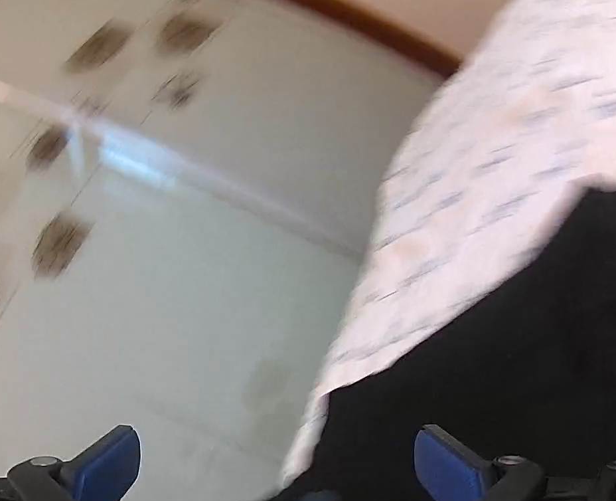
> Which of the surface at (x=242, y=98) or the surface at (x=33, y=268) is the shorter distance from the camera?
The surface at (x=33, y=268)
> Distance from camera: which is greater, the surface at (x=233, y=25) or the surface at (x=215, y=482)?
The surface at (x=233, y=25)
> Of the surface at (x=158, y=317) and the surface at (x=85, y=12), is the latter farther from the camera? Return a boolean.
True
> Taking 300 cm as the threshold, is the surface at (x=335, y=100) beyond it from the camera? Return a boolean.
False
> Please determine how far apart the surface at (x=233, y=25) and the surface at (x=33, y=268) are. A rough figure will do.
89 cm
